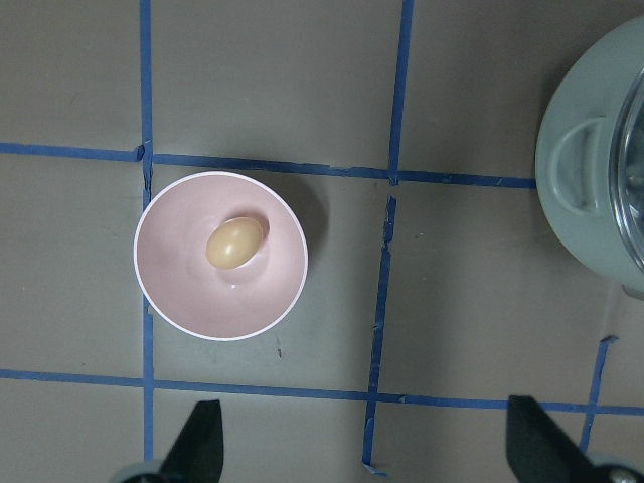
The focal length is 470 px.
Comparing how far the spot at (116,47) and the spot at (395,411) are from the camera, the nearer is the spot at (116,47).
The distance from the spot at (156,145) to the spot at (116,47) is 9.4 cm.
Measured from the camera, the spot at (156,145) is 45.0 cm away.
